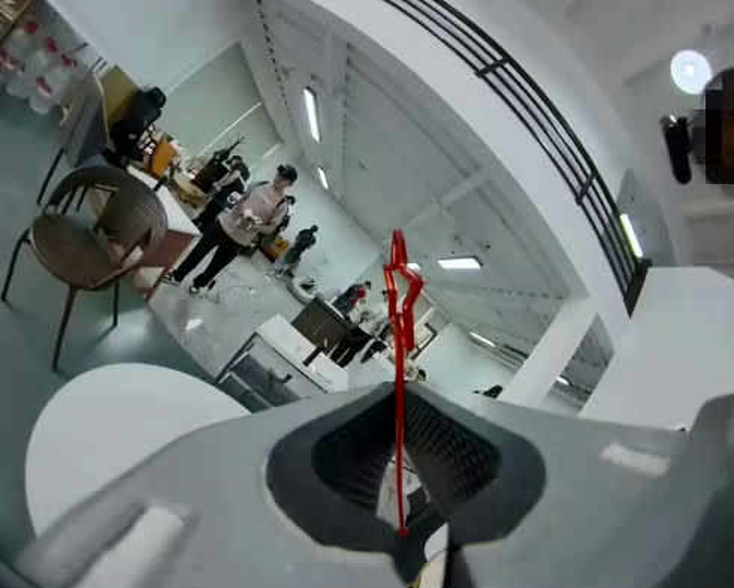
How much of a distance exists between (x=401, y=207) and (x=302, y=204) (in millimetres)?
2360

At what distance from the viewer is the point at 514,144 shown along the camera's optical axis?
1.26m

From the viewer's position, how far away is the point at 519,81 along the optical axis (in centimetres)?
130.2

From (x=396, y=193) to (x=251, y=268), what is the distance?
10.272 feet

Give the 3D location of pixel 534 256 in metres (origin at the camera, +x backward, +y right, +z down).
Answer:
(-2.137, 1.915, -0.404)

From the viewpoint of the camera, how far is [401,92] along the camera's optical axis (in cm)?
167.1

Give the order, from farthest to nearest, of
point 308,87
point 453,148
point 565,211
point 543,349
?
point 308,87, point 453,148, point 543,349, point 565,211

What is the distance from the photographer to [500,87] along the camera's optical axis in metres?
1.35

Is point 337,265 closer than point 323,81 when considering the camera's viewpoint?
No

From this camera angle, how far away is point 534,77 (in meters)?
1.25

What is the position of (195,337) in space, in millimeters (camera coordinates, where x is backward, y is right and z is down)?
(-1800, -1524, 404)

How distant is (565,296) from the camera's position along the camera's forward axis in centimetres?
216.0

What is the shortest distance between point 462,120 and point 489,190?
0.92 meters

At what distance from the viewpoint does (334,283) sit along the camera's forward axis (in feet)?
16.84

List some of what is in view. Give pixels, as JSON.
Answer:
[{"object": "star stick", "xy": [398, 388]}]

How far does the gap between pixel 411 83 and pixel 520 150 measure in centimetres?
98.8

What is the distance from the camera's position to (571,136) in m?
1.39

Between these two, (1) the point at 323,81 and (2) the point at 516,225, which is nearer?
(2) the point at 516,225
